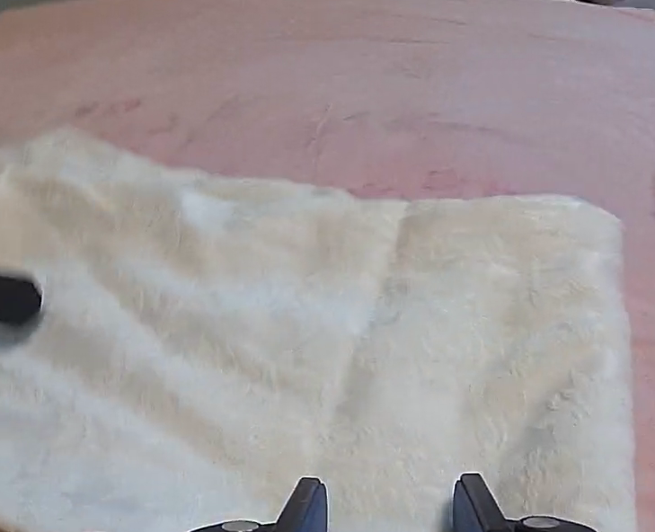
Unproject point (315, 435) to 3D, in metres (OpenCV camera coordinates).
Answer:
(-0.003, 0.042, 0.163)

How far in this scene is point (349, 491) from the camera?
149mm

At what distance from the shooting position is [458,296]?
0.193 metres

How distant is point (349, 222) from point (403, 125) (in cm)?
21.9

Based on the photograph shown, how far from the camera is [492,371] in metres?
0.170

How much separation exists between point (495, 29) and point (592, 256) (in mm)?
478

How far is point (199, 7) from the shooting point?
2.385ft

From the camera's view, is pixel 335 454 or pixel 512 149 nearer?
pixel 335 454

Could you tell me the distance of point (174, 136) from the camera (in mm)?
397

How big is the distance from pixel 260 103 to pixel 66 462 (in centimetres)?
33.3

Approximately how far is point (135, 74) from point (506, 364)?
43.7 cm

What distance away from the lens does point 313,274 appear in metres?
0.207

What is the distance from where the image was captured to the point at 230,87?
483 millimetres

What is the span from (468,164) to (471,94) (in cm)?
11.7

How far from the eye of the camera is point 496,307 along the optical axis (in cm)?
18.8

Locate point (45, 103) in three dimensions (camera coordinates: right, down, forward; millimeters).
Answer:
(-225, -133, 495)

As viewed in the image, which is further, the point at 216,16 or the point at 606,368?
the point at 216,16

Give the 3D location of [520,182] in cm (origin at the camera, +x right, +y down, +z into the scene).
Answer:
(10.2, -4.6, 34.8)

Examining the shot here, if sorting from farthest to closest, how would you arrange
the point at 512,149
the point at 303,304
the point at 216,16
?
the point at 216,16 > the point at 512,149 > the point at 303,304

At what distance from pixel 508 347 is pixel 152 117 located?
1.060 ft

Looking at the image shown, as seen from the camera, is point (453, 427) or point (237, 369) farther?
point (237, 369)

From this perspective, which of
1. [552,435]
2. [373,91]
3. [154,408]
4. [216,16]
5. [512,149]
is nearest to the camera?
[552,435]

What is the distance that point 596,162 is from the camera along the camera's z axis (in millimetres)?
368
